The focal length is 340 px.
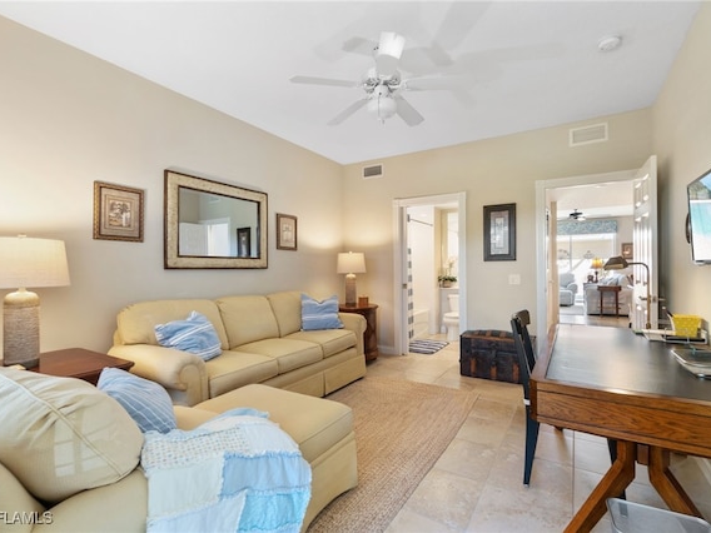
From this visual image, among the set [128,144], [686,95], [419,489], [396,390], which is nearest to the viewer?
[419,489]

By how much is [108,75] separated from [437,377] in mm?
4032

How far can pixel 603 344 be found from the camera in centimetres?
197

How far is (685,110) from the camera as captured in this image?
2285 mm

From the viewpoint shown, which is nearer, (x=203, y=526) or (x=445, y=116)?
(x=203, y=526)

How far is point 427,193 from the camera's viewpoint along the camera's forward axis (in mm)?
4488

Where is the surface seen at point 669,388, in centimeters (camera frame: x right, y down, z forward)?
(117, 45, 121)

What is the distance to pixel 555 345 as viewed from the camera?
196cm

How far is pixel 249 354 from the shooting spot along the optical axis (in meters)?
2.80

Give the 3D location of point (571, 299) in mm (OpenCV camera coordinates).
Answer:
(5776, 887, 8801)

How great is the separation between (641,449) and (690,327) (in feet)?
2.93

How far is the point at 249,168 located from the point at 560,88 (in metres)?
3.10

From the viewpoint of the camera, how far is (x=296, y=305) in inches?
151

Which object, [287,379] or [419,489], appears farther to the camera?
[287,379]

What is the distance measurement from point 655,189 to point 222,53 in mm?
3493

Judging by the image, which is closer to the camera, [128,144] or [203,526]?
[203,526]

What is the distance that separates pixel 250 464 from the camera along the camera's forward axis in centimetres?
106

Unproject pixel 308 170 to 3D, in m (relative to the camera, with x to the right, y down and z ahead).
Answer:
(-0.62, -1.28, 4.53)

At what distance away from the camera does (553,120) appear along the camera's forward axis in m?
3.55

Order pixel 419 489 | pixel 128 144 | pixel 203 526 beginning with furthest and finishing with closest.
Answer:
pixel 128 144 > pixel 419 489 > pixel 203 526

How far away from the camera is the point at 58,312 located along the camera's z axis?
2384mm

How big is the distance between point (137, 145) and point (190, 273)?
114 cm

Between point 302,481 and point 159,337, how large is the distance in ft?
6.12
